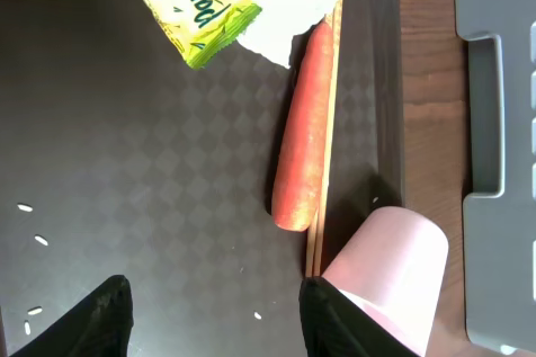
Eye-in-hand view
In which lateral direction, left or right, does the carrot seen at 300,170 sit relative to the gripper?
right
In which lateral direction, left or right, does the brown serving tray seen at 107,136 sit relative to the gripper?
left
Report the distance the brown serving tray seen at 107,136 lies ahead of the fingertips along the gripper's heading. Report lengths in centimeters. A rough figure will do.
11 cm
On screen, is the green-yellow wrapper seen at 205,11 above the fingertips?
yes
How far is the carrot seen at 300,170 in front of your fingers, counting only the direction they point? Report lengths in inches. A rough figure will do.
5 in
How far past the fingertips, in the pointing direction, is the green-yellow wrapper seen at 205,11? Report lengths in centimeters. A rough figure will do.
15 cm
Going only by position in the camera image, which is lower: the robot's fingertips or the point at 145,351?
the point at 145,351
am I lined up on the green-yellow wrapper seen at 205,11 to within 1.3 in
no
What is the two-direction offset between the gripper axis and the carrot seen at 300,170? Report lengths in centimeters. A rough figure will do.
right: 5 cm / down: 3 cm
